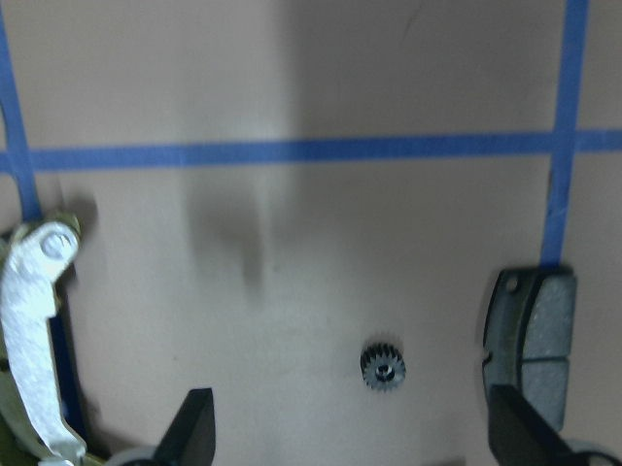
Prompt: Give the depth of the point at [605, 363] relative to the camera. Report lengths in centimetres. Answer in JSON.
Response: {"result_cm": 23.5}

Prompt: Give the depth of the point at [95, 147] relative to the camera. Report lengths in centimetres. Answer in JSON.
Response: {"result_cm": 19.8}

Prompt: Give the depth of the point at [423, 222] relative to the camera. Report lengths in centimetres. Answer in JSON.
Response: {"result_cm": 21.1}

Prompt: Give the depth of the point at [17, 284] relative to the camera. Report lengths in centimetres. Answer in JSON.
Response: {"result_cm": 19.0}

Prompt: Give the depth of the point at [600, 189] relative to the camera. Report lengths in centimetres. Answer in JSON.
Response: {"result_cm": 20.9}

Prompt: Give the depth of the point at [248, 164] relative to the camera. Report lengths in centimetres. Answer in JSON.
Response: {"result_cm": 20.2}

